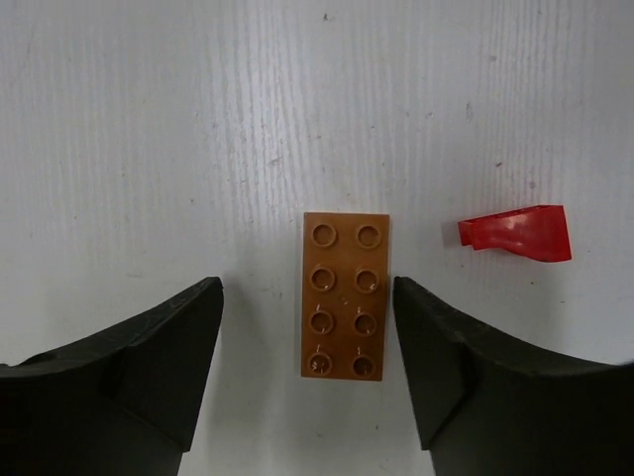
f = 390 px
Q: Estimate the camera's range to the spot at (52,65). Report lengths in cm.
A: 15.4
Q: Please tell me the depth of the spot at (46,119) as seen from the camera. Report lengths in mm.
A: 157
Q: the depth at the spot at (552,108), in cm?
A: 14.0
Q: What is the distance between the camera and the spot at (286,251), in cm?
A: 15.4
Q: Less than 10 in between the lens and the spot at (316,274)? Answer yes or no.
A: yes
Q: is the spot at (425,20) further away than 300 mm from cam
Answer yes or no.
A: no
